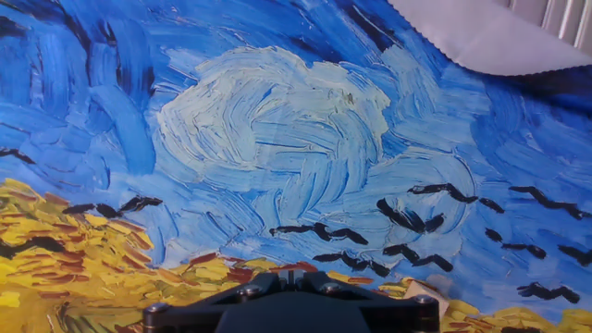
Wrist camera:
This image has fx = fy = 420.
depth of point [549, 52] 43.0 cm, roughly.
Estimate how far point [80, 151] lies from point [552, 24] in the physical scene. Roughly 49.2 cm.
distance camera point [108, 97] Looks like 41.0 cm.
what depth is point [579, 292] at Depth: 44.8 cm.
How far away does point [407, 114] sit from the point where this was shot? Point [407, 114] sits about 42.8 cm away.
